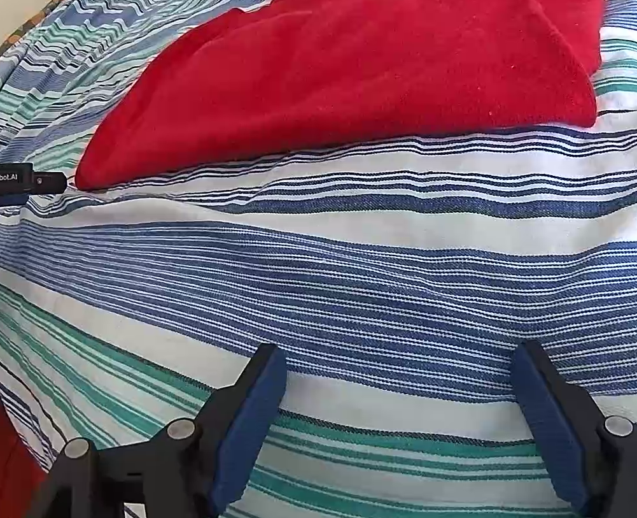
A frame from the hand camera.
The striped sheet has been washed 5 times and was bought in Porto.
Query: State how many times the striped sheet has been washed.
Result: The striped sheet has been washed 5 times.
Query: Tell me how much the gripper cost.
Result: Can't tell from the photo.
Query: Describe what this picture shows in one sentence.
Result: A gripper with two dark, blue-padded fingers is over a blue, green and white striped sheet with a red piece of cloth lying on it.
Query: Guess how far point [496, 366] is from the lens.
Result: Approximately 10.0 centimetres
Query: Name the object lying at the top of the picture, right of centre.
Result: It is a red piece of soft fabric, possibly a folded garment.
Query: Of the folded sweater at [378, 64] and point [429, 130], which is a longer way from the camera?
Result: The folded sweater at [378, 64]
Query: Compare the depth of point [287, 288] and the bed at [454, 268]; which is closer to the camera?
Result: The bed at [454, 268]
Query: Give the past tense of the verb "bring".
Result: Brought.
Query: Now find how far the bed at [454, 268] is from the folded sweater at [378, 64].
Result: Approximately 12.2 centimetres
